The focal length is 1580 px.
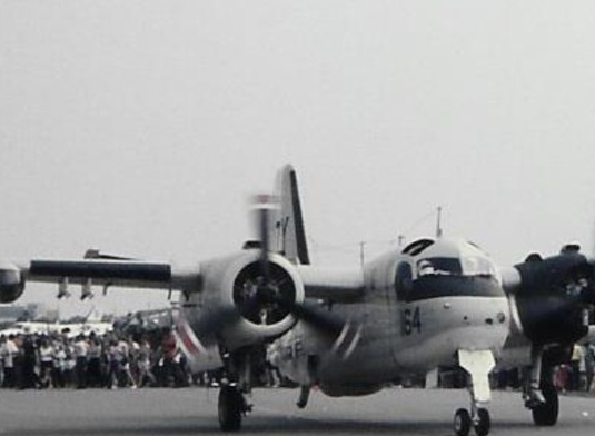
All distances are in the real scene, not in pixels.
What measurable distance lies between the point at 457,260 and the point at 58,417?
11.5 meters

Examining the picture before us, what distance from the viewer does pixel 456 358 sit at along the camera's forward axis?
2569 cm

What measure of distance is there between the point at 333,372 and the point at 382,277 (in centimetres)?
233

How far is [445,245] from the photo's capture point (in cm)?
2663

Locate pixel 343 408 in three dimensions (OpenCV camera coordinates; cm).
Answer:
(107, 448, 3696)

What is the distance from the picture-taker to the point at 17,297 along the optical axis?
93.2 ft

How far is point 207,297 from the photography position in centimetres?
2791

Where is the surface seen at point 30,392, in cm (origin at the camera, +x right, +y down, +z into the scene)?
(-893, 583, 5289)

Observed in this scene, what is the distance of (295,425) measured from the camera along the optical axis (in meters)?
30.1

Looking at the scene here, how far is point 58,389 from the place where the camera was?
2155 inches

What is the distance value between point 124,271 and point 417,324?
577 cm

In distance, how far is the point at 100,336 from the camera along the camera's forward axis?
76761 millimetres

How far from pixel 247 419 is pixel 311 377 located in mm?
3354

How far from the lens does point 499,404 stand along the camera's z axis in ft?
127

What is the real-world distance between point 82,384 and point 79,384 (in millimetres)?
350

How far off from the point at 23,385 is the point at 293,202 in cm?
2590

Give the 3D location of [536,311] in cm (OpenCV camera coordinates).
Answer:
(419, 164, 2752)

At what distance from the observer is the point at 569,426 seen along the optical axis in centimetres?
2806
